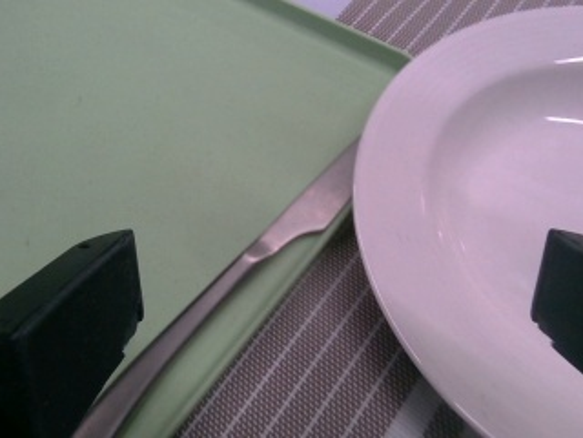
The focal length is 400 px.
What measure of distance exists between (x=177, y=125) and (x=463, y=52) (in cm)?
15.5

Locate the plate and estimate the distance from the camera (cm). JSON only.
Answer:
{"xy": [532, 165], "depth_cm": 18.3}

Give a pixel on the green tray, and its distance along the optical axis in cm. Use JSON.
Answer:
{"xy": [95, 119], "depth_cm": 23.5}

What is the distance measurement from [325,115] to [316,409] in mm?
147

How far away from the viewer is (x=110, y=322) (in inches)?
3.02

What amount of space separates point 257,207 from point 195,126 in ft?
0.214

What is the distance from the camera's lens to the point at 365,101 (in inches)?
8.67

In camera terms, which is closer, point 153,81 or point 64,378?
point 64,378

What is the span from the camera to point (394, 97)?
7.05 inches

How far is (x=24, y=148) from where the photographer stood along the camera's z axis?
0.759 ft

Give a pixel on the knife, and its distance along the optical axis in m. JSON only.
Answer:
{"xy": [277, 241], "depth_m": 0.188}

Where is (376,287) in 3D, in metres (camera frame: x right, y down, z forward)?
(0.031, 0.025, 0.144)

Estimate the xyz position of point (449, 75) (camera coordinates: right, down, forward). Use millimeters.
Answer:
(74, -67, 184)

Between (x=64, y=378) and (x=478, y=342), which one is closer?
(x=64, y=378)

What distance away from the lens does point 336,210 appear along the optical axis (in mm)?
190

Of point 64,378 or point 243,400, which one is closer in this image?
point 64,378

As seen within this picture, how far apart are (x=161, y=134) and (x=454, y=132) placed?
0.155m

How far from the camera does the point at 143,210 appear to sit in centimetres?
20.5

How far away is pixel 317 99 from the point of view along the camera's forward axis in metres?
0.224

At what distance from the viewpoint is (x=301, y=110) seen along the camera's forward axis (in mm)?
222
